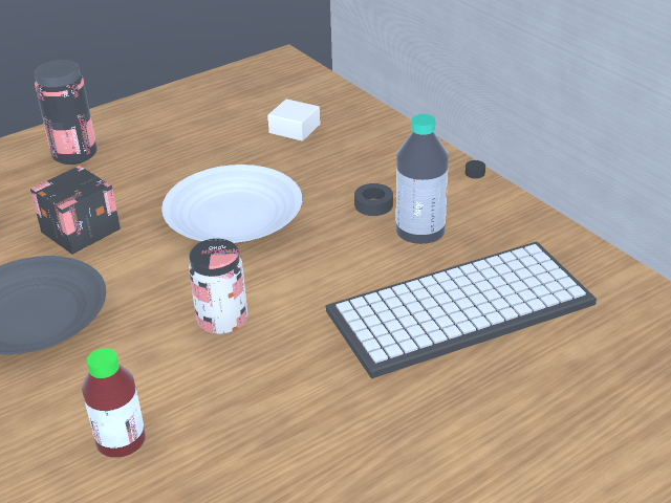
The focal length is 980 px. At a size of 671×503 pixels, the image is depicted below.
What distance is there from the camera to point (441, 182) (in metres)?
1.27

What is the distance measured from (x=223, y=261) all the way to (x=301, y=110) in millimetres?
491

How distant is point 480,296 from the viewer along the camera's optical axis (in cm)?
119.6

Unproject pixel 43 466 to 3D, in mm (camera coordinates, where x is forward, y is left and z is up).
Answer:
(1020, 305, -225)

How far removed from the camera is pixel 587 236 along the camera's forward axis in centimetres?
131.6

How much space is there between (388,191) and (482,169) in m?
0.15

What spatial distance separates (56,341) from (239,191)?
15.08 inches

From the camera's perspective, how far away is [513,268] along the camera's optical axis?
4.058 feet

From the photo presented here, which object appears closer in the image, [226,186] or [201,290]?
[201,290]

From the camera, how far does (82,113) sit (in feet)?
4.79

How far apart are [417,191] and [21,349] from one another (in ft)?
1.72

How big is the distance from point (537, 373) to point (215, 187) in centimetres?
55.8

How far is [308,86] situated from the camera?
5.528 feet

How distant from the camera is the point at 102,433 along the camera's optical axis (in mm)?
1007

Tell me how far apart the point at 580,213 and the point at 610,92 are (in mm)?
212

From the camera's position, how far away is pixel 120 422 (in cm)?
99.9

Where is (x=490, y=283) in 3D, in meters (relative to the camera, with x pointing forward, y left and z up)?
(1.219, -0.191, -0.040)

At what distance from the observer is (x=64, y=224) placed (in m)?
1.29

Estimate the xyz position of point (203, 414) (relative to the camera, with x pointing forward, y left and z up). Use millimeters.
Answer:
(1074, 144, -179)
